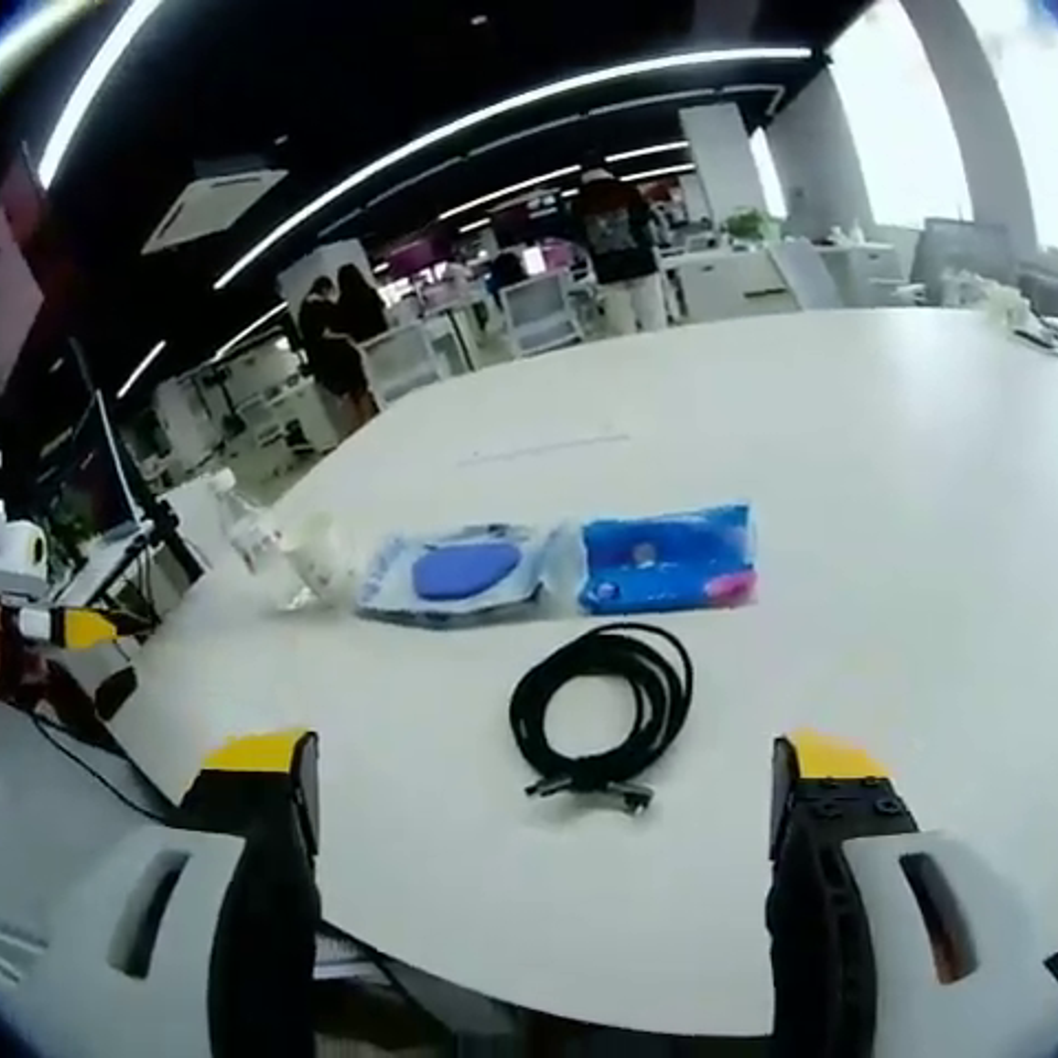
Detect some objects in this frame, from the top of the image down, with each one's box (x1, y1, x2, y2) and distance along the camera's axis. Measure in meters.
- green potted plant: [723, 207, 769, 242]; 2.540 m
- white office chair: [769, 240, 844, 311]; 1.078 m
- white office chair: [500, 271, 584, 357]; 2.710 m
- white office chair: [359, 322, 450, 408]; 2.879 m
- clear plastic bottle: [212, 469, 315, 611]; 0.439 m
- blue plastic packet: [577, 505, 756, 615]; 0.332 m
- blue and white packet: [355, 522, 553, 628]; 0.410 m
- coiled black cable: [509, 622, 694, 813]; 0.255 m

